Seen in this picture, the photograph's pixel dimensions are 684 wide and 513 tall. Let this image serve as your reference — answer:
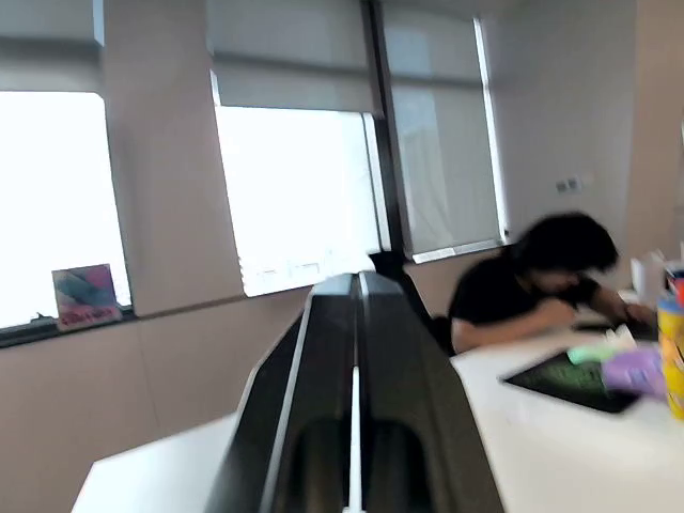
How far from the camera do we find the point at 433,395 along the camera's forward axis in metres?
0.06

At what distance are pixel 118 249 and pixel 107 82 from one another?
752mm

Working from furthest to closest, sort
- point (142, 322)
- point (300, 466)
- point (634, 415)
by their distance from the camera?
point (142, 322), point (634, 415), point (300, 466)

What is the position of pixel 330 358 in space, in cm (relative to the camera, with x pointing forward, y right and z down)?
(6.6, -0.3, 1.8)

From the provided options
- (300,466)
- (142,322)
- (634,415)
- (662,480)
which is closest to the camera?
(300,466)

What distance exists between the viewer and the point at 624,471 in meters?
0.36

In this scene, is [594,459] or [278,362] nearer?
[278,362]

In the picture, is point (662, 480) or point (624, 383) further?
point (624, 383)

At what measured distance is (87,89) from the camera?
142.6cm

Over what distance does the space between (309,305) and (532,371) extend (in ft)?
2.33

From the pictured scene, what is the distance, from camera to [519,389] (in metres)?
0.59

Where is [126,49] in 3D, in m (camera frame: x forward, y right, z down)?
(1.486, -1.017, -1.026)

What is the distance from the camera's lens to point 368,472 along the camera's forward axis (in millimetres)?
58

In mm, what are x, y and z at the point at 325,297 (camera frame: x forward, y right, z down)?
(78, -5, 6)

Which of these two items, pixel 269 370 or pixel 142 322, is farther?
pixel 142 322

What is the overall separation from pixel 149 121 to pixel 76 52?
38.5 centimetres

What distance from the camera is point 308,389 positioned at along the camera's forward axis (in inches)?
2.46

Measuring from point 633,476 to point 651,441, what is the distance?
0.08m

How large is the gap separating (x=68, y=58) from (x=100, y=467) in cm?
170.9

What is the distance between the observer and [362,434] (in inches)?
2.37

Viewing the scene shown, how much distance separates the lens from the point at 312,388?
0.06 meters

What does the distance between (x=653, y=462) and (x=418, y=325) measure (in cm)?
49.1

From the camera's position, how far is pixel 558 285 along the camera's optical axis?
917 mm
